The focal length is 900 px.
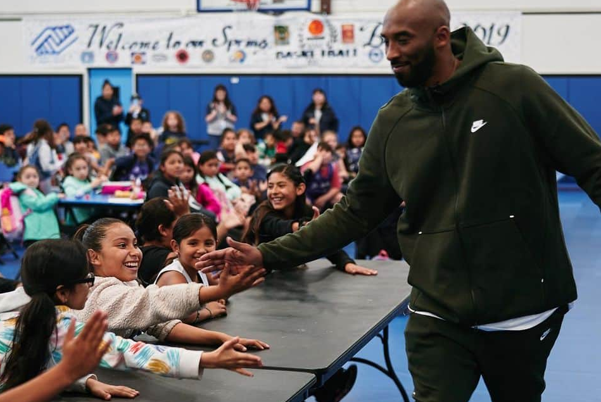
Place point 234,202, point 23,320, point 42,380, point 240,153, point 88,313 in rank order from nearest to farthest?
point 42,380, point 23,320, point 88,313, point 234,202, point 240,153

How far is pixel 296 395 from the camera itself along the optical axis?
2516 millimetres

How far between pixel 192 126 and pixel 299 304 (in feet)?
44.0

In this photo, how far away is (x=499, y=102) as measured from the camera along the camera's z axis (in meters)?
2.48

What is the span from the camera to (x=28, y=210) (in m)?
7.58

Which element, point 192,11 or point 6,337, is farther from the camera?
point 192,11

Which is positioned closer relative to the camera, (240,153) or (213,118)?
(240,153)

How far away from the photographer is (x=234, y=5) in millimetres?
15735

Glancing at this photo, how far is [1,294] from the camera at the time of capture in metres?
2.51

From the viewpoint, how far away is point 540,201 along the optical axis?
2487mm

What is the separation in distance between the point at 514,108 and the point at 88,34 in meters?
15.8

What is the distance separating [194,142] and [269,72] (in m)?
1.90

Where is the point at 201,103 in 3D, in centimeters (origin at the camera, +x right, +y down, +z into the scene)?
(-186, -184, 1690)

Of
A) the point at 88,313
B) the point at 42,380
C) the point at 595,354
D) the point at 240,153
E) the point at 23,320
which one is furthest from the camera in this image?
the point at 240,153

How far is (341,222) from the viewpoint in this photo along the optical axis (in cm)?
291

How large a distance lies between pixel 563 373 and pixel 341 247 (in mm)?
2776

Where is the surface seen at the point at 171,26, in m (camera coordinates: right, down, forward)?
(-2.43, -3.29, 16.87)

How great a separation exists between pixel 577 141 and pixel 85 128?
14.2 m

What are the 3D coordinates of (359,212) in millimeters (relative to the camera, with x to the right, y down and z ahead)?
(189, 37, 2880)

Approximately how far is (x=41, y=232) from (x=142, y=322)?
4.64 meters

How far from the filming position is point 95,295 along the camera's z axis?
10.2 feet

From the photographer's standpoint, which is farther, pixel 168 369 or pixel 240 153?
pixel 240 153

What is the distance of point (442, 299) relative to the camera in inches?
98.4
